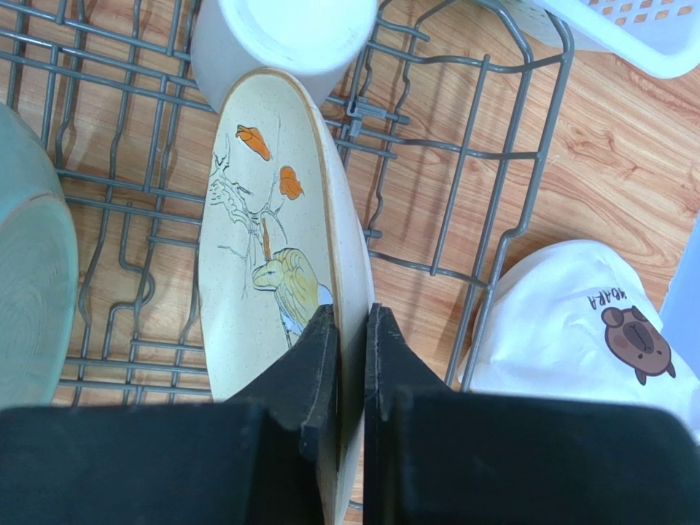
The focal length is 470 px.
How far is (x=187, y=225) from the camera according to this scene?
1.023 ft

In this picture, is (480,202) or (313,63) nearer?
(313,63)

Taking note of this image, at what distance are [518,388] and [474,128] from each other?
199 millimetres

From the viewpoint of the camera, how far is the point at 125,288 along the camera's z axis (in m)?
0.307

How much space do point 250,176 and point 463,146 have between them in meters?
0.212

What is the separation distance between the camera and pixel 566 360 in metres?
0.332

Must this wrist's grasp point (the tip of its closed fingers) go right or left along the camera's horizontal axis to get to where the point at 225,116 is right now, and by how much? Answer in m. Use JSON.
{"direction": "left", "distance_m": 0.054}

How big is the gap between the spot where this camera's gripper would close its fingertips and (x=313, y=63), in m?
0.099

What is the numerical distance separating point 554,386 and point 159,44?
13.45 inches

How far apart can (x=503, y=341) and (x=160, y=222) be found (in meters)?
0.254

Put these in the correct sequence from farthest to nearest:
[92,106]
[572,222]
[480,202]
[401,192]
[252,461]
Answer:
1. [572,222]
2. [480,202]
3. [401,192]
4. [92,106]
5. [252,461]

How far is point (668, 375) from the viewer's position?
1.102 ft

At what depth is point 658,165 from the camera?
43.8 centimetres

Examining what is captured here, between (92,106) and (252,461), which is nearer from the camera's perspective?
(252,461)

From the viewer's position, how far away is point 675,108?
17.02 inches

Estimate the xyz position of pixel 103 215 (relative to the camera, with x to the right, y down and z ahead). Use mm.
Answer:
(-155, -30, 293)

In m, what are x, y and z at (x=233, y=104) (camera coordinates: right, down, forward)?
(-0.049, -0.066, 0.197)

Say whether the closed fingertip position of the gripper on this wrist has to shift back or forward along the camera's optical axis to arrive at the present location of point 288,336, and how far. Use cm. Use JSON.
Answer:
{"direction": "forward", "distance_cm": 3.9}

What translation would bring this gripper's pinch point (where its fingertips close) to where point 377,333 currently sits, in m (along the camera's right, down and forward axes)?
(0.008, 0.000, -0.037)

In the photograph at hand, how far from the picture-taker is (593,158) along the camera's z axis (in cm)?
41.2

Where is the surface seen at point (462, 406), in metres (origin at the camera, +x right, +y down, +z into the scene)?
(0.008, 0.010, 0.034)

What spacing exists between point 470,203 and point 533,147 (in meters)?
0.074

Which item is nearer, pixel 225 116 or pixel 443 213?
pixel 225 116

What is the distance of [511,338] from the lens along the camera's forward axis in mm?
344

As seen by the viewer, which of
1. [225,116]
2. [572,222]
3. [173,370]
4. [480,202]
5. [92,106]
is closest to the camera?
[225,116]

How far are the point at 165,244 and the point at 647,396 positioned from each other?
34.3 centimetres

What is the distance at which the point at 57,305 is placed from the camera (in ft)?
0.845
